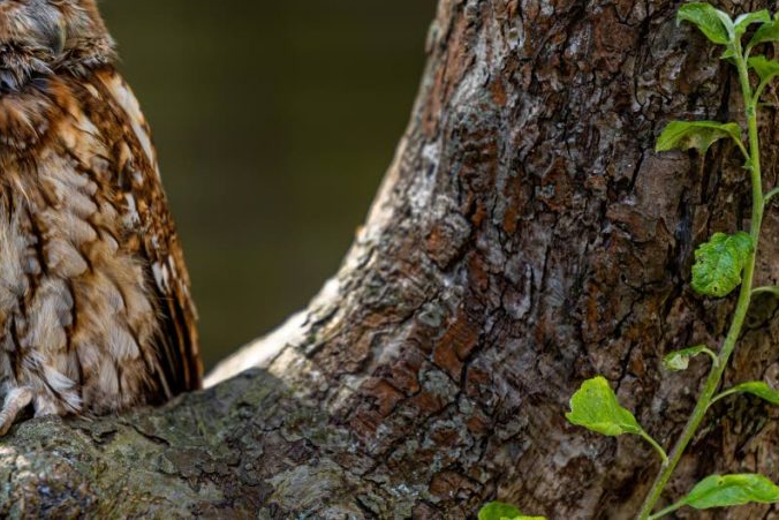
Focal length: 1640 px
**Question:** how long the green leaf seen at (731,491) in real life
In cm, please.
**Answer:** 6.3cm.

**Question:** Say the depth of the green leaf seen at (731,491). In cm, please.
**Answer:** 98.2cm.

